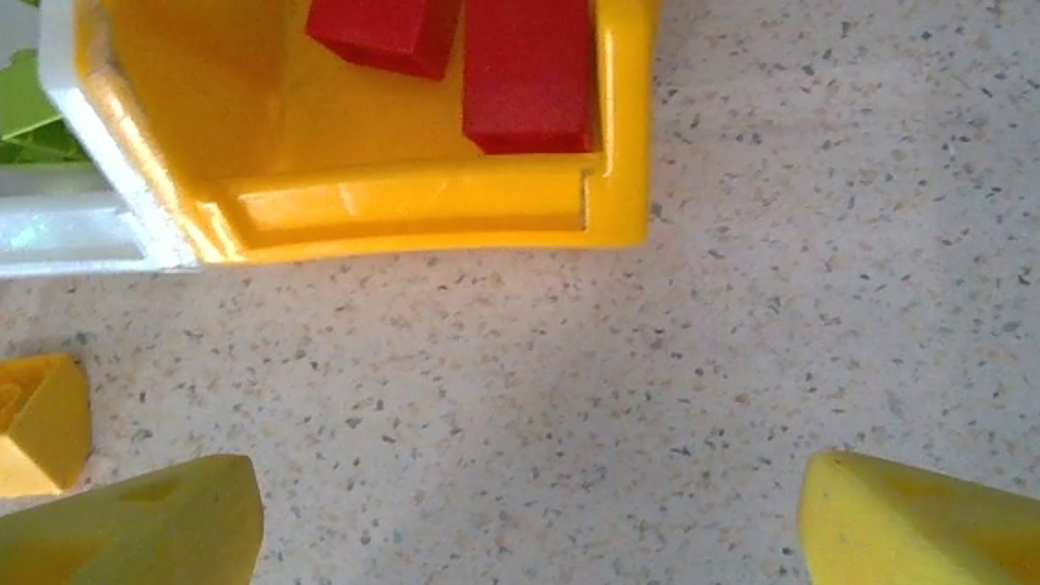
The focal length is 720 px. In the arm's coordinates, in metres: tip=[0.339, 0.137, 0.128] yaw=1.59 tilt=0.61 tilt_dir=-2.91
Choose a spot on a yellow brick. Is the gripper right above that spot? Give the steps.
Yellow brick: pixel (11, 432)
Spot straight below the gripper: (588, 395)
Error right in the image ≈ -0.162 m
Error up in the image ≈ -0.008 m
Image right, in the arm's axes = (cos(yaw), sin(yaw)) = (cos(1.59), sin(1.59)) = (-0.019, 1.000)
Image up, in the arm's axes = (-sin(yaw), cos(yaw)) = (-1.000, -0.019)
Move = error right · image right + error up · image up = -0.162 · (-0.019, 1.000) + (-0.008) · (-1.000, -0.019) = (0.011, -0.162) m
Target = tip + move = (0.339, 0.137) + (0.011, -0.162) = (0.350, -0.025) m
Distance to move = √(0.011² + (-0.162)²) = 0.162 m
Lined up (within 0.02 m)? 0.162 ≥ 0.02, so no
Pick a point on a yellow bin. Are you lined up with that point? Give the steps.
Yellow bin: pixel (279, 150)
Spot straight below the gripper: (588, 395)
Error right in the image ≈ -0.091 m
Error up in the image ≈ 0.075 m
Image right, in the arm's axes = (cos(yaw), sin(yaw)) = (cos(1.59), sin(1.59)) = (-0.019, 1.000)
Image up, in the arm's axes = (-sin(yaw), cos(yaw)) = (-1.000, -0.019)
Move = error right · image right + error up · image up = -0.091 · (-0.019, 1.000) + 0.075 · (-1.000, -0.019) = (-0.073, -0.092) m
Target = tip + move = (0.339, 0.137) + (-0.073, -0.092) = (0.266, 0.045) m
Distance to move = √((-0.073)² + (-0.092)²) = 0.117 m
Lined up (within 0.02 m)? 0.117 ≥ 0.02, so no
